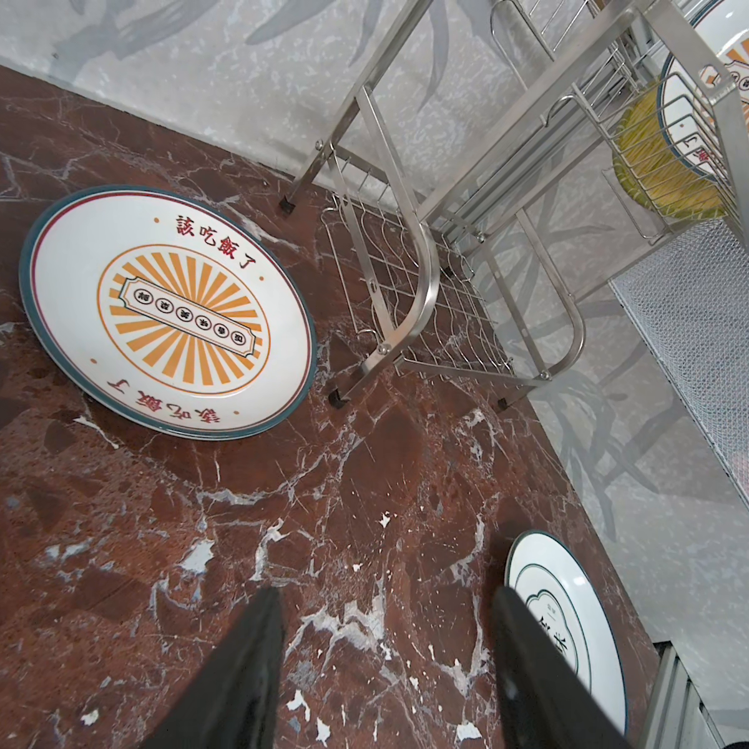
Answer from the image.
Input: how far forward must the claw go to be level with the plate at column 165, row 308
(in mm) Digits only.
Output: 238
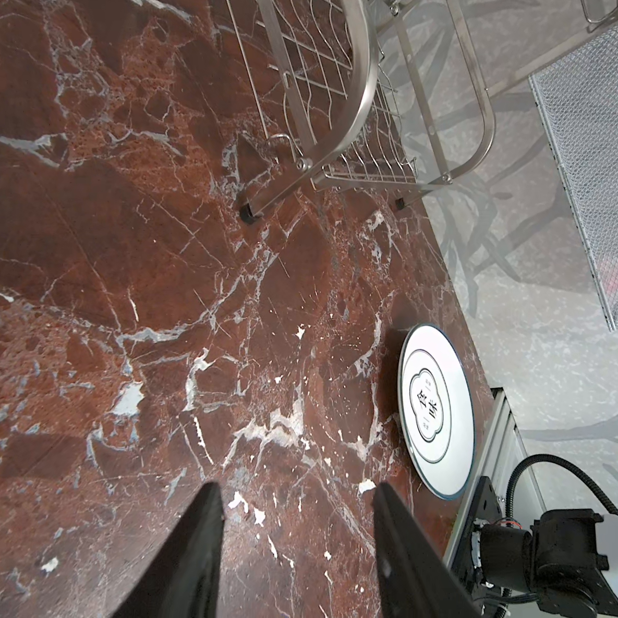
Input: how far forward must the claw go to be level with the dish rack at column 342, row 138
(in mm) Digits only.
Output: 184
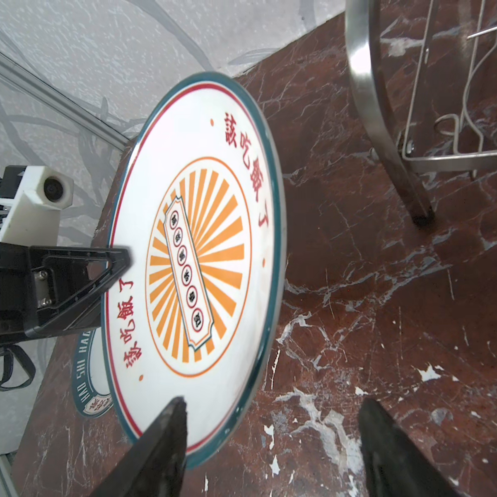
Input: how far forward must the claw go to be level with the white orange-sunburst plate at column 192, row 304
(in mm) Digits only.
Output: 72
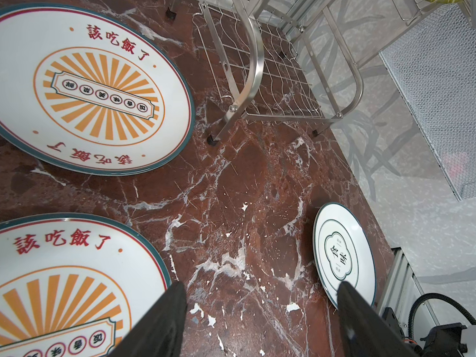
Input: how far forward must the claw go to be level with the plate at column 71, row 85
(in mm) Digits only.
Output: 196
